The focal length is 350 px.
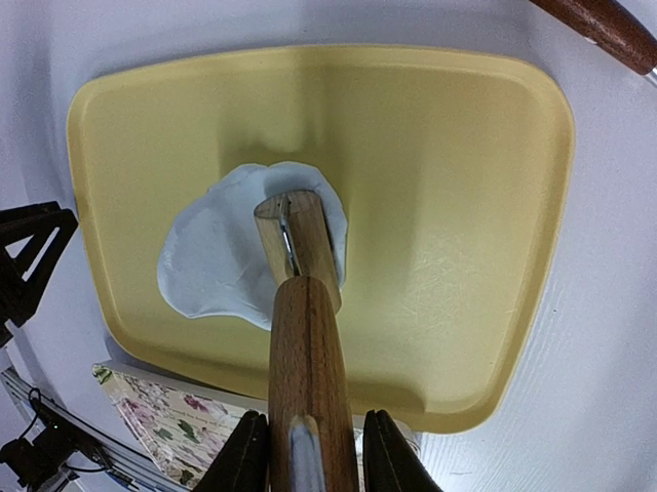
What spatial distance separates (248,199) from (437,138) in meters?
0.093

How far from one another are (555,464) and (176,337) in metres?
0.328

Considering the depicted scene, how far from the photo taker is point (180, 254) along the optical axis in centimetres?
14.9

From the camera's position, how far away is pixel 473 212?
0.163m

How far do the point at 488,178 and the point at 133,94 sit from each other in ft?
0.701

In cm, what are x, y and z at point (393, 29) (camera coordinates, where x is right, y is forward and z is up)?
(3.4, 14.3, 10.3)

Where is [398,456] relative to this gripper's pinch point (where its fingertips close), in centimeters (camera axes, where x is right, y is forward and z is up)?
(1.5, -2.6, 0.4)

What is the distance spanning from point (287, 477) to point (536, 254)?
0.158 metres

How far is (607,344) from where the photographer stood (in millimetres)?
164

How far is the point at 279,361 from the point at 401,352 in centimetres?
11.9

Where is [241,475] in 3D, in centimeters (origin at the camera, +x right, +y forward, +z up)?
(-1.6, 6.1, -4.6)

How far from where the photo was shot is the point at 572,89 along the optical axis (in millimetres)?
128

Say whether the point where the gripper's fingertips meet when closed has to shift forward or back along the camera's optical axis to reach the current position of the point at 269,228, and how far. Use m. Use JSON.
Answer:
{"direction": "forward", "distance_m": 0.051}

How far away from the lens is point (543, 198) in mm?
150

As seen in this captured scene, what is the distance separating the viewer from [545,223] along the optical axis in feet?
0.504

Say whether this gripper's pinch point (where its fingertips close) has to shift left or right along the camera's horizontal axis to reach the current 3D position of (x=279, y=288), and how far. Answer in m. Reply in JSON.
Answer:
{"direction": "left", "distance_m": 0.018}

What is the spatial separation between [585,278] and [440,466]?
0.185 metres

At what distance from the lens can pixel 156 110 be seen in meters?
0.191

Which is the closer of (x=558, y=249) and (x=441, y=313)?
(x=558, y=249)

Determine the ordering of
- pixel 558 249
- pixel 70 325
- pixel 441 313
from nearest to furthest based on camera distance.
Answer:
pixel 558 249 < pixel 441 313 < pixel 70 325

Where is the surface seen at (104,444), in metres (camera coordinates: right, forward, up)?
(-0.324, 0.403, -0.295)

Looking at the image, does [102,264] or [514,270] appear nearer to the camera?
[514,270]

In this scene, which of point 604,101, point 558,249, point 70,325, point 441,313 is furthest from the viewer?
point 70,325

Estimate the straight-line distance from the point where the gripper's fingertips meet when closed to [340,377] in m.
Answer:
0.015

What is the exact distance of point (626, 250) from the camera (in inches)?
5.66

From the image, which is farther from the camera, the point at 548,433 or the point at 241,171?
the point at 548,433

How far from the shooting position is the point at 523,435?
204 millimetres
